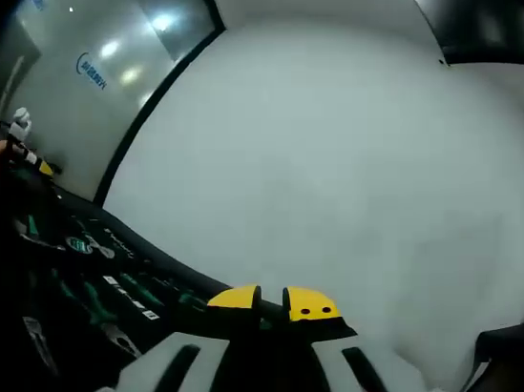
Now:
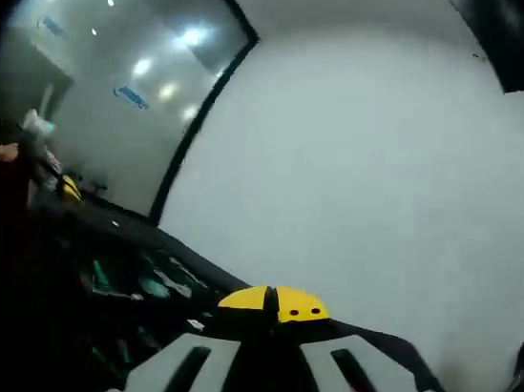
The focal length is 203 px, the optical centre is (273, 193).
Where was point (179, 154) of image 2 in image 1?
[130, 135]
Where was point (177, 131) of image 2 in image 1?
[130, 112]
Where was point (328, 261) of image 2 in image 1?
[267, 245]
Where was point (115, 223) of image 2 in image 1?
[62, 199]
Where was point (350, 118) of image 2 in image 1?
[299, 106]
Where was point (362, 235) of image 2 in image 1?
[302, 218]
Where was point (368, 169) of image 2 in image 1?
[312, 154]
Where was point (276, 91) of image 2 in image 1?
[231, 78]
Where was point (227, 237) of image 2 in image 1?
[169, 218]
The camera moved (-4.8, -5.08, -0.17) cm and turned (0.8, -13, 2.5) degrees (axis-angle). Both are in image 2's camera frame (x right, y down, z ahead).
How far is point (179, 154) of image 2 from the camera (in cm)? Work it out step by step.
In image 1: (130, 135)
Lens distortion: too large to triangulate
Depth by eye ≈ 105.8 cm
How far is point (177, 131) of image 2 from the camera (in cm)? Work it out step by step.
In image 1: (130, 112)
Lens distortion: too large to triangulate
Depth by eye ≈ 101.8 cm
